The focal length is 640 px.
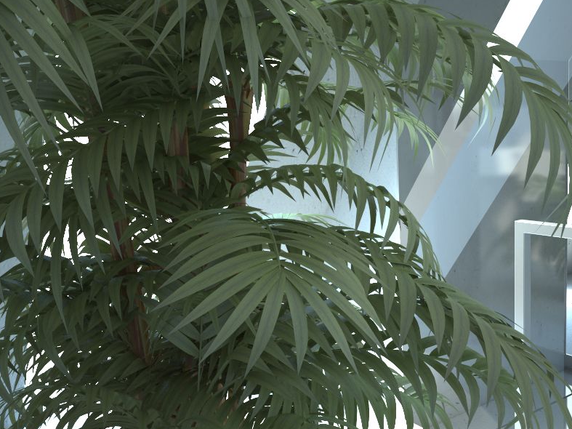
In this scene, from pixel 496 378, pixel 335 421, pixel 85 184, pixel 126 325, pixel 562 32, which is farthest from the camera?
pixel 562 32

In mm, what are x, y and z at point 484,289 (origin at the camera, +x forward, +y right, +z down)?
(1948, 608, 228)

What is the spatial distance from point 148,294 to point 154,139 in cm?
18

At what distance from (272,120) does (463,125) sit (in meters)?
1.23

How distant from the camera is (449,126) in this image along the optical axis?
1993 mm

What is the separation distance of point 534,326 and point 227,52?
1415mm

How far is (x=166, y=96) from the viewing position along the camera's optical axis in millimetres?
764

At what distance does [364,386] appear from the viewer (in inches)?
31.0

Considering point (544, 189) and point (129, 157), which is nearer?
point (129, 157)

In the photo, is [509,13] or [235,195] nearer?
[235,195]

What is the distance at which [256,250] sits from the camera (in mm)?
700

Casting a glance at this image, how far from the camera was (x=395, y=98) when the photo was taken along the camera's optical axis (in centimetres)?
67

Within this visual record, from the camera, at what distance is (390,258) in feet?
2.34

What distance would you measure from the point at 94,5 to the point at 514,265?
1412mm

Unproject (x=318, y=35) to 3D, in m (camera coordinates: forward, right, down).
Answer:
(0.62, 0.03, -0.17)

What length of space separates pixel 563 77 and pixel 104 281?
1343 mm

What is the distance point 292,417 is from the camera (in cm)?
71

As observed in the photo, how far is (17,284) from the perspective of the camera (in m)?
0.75

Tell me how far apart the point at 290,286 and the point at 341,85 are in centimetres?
16

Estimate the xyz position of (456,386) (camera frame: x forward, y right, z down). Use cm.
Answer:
(68, 18, 18)

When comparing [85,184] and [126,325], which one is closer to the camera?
[85,184]

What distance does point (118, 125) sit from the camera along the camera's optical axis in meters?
0.71

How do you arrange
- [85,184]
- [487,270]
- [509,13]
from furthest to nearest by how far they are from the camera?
1. [487,270]
2. [509,13]
3. [85,184]
